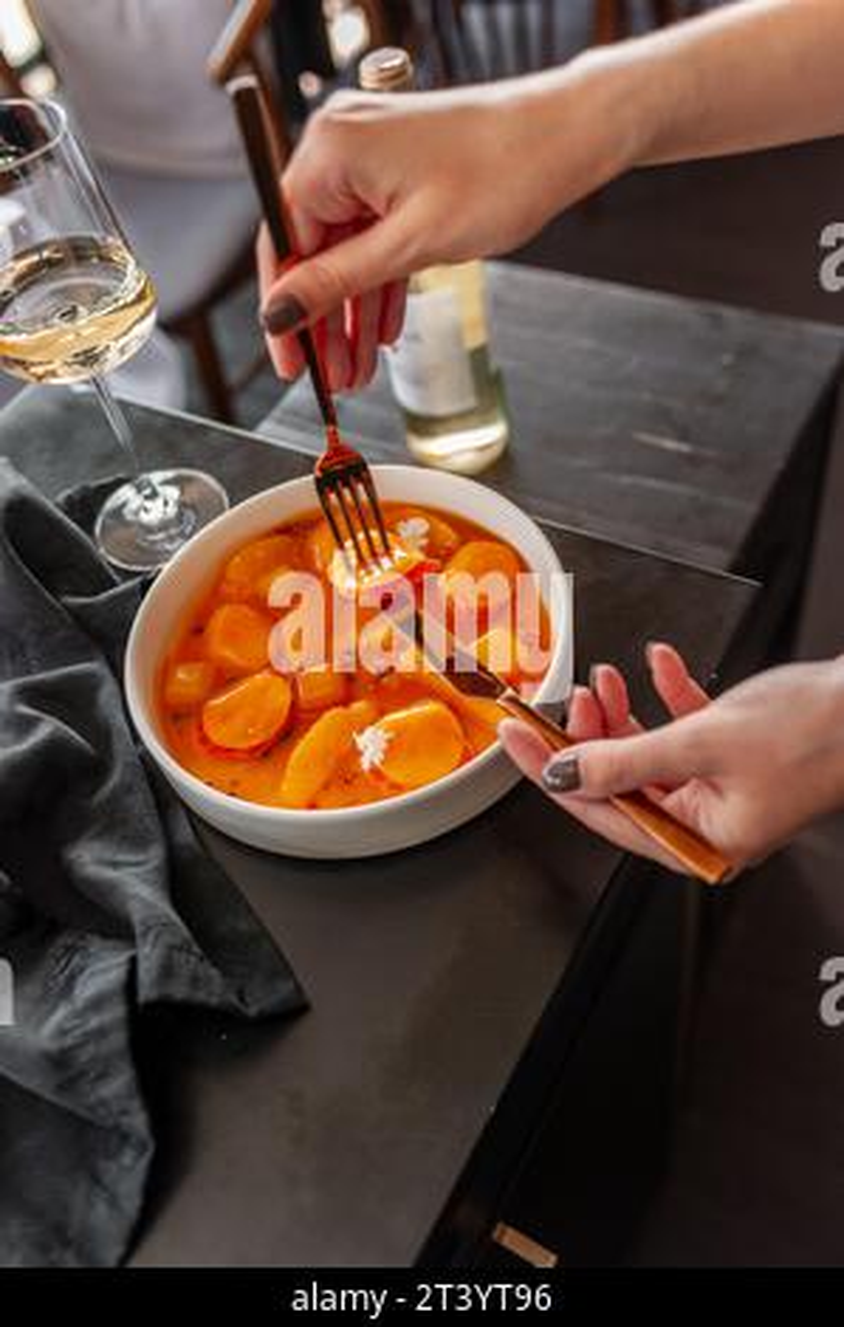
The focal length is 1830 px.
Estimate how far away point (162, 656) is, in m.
0.777
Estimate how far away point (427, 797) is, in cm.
69.4
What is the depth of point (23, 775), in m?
0.722
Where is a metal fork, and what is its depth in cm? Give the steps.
Pixel: (340, 458)
Opposite edges: (244, 74), (362, 566)
Size in pixels = sqrt((362 - 244)^2 + (566 - 74)^2) = 506 px
Real size: about 21.7 cm
Distance = focal length * real size / size in pixels = 1830 * 21.7 / 506 = 78.5 cm
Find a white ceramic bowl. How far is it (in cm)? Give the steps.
Pixel: (371, 817)
Opposite edges: (167, 777), (551, 551)
Size in pixels = sqrt((551 - 167)^2 + (777 - 551)^2) = 446 px
Real size: about 17.5 cm
Distance = focal length * real size / size in pixels = 1830 * 17.5 / 446 = 71.8 cm
